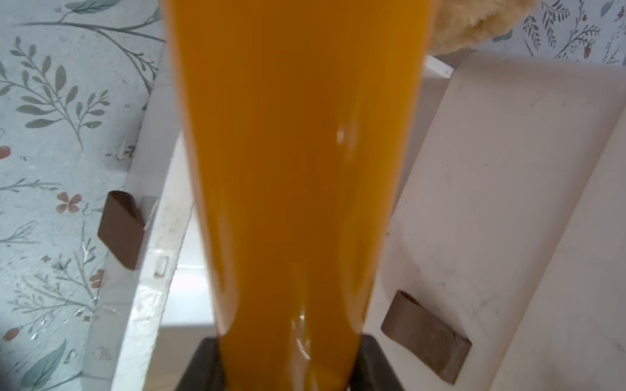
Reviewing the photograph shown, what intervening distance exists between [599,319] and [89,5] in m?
0.235

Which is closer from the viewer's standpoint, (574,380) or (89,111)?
(574,380)

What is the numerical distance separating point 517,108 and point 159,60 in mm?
176

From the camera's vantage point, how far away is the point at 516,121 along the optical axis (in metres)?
0.156

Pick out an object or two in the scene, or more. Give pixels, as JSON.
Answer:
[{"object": "orange mic", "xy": [290, 107]}]

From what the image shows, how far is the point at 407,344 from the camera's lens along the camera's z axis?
0.182 m

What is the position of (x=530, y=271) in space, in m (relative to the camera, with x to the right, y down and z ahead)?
(0.080, 0.025, 0.144)

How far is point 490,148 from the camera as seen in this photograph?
164 mm

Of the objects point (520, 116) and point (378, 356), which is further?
point (520, 116)

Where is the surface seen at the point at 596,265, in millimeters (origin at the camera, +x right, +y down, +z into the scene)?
(91, 20, 127)

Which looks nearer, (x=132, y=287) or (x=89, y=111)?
(x=132, y=287)

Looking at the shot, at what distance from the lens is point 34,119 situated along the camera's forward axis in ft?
0.556

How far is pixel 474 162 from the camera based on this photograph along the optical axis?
0.169m

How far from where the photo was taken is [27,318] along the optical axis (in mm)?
204

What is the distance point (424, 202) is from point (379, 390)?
128 mm

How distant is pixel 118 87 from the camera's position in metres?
0.183

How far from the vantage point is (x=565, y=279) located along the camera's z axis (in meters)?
0.134

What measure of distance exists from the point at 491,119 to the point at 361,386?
131 mm
